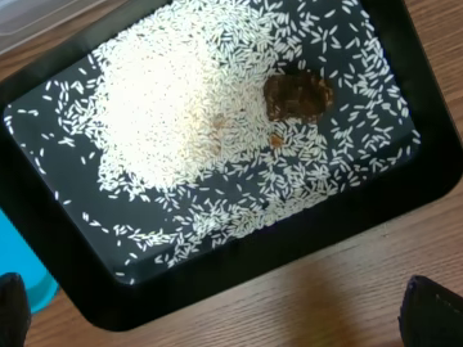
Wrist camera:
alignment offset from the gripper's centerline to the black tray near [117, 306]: left 7.3 centimetres and down 17.2 centimetres
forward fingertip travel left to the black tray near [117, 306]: 16.4 centimetres
